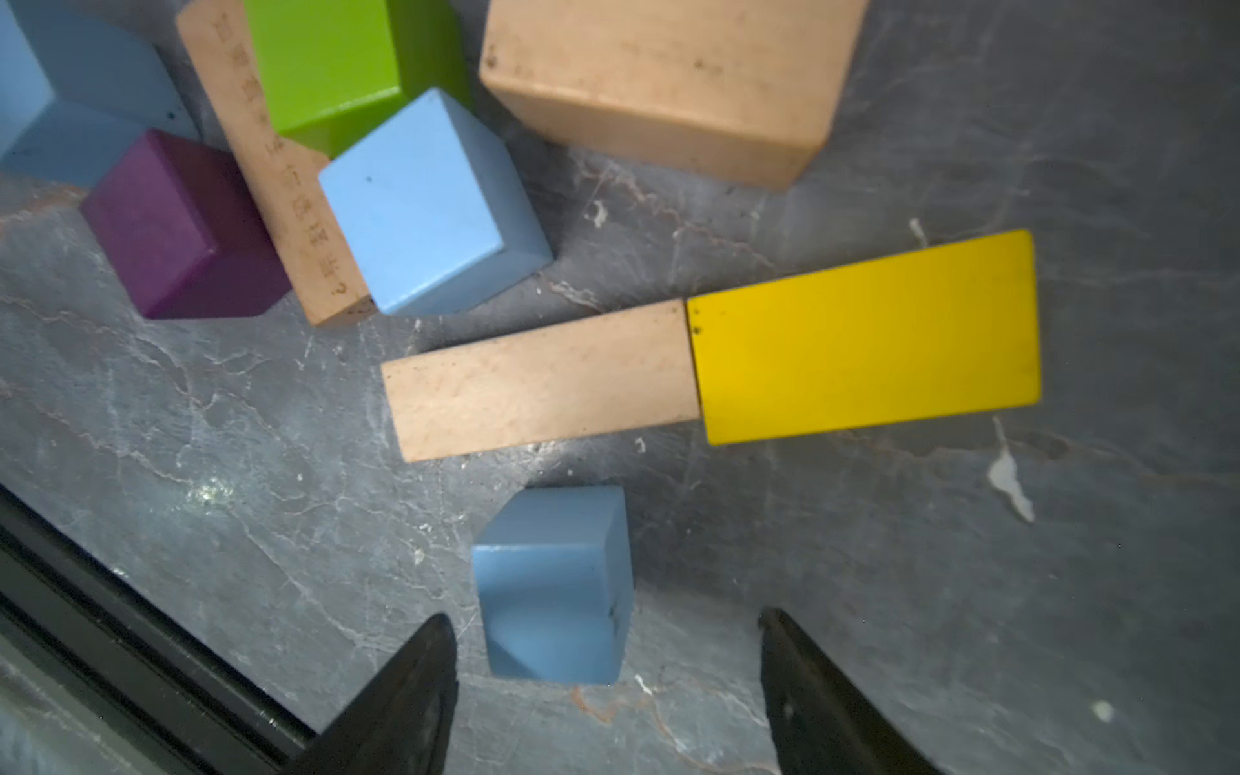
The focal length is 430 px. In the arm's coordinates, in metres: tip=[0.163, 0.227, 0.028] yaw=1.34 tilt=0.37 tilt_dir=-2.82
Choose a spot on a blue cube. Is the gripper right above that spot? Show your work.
Blue cube: at (553, 584)
Where the gripper would land: (609, 632)
Gap right in the image ~ -0.010 m
Gap up in the image ~ 0.013 m
Image right, in the arm's axes = (cos(yaw), sin(yaw)) = (cos(1.34), sin(1.34)) = (0.229, 0.973)
Image up, in the arm's axes = (-sin(yaw), cos(yaw)) = (-0.973, 0.229)
Move = gap right * image right + gap up * image up = -0.010 * (0.229, 0.973) + 0.013 * (-0.973, 0.229) = (-0.015, -0.007) m
New position = tip + move = (0.163, 0.227) + (-0.015, -0.007) = (0.148, 0.220) m
Distance to move = sqrt((-0.015)**2 + (-0.007)**2) = 0.017 m
Lined up (within 0.02 m)? 0.017 < 0.02, so yes
